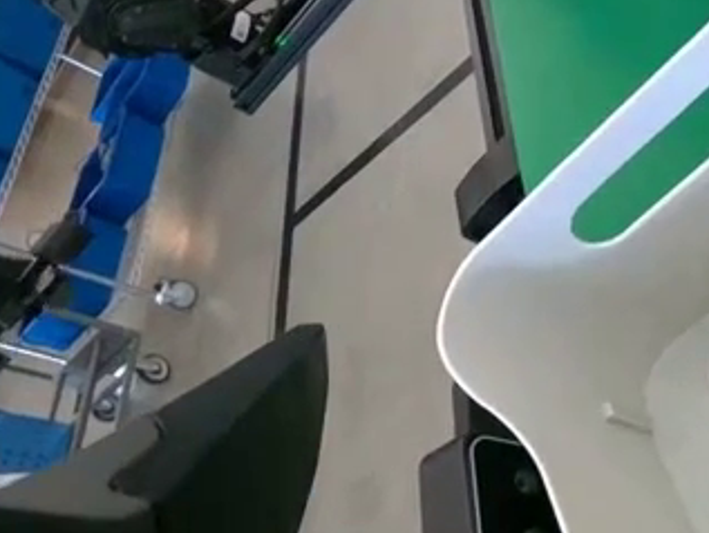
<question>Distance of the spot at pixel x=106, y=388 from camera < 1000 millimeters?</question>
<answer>Nope</answer>
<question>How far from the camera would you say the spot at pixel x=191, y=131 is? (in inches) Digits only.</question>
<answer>146.1</answer>
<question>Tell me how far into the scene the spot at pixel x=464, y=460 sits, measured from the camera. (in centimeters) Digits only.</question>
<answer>21.4</answer>
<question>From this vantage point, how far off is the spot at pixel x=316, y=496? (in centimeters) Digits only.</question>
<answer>179.4</answer>
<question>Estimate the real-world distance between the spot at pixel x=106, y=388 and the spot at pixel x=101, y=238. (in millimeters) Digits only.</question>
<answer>593</answer>
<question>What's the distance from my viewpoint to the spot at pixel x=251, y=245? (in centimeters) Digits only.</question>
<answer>274.3</answer>
